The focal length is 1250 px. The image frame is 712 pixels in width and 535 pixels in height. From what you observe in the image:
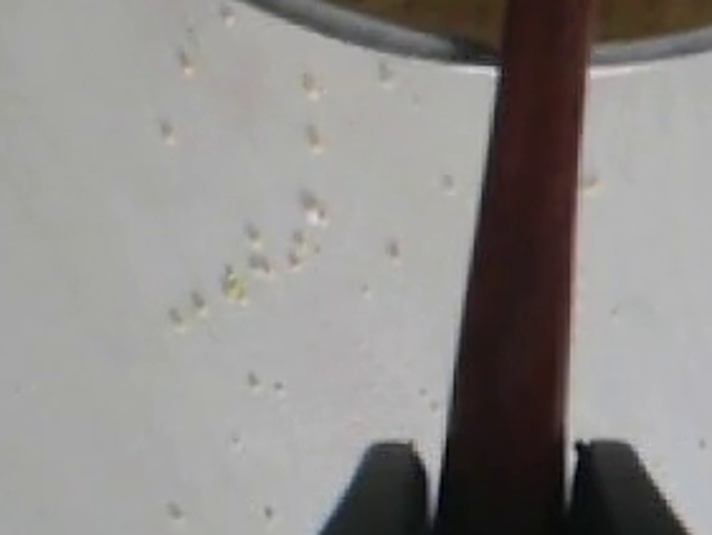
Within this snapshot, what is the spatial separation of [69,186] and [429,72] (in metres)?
0.055

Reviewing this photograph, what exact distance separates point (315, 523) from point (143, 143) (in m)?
0.083

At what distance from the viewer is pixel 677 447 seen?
0.803ft

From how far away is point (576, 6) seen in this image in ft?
0.349

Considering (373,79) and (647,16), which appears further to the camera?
(373,79)

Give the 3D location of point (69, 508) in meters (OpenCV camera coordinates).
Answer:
(-0.047, 0.039, 0.217)

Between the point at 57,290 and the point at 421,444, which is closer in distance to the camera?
the point at 57,290

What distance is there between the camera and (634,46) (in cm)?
12.2

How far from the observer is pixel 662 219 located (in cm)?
21.4

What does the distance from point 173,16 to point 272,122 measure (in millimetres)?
22

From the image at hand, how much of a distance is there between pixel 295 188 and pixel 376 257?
0.063ft

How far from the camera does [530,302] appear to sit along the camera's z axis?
104 millimetres

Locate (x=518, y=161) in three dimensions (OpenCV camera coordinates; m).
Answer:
(0.014, -0.009, 0.106)

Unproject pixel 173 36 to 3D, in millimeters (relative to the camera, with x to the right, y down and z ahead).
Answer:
(-25, -32, 177)

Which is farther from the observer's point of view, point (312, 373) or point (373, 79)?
point (312, 373)

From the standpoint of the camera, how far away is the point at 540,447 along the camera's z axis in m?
0.105

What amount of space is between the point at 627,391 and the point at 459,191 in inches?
2.34

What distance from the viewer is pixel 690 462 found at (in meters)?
0.248

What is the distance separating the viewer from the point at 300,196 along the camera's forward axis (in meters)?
0.195

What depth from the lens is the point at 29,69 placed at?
175mm

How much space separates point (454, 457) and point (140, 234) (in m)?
0.098

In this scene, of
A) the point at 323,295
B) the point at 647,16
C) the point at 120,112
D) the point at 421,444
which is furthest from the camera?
the point at 421,444

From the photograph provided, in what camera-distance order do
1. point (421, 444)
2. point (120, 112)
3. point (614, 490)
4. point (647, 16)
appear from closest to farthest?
point (614, 490) → point (647, 16) → point (120, 112) → point (421, 444)
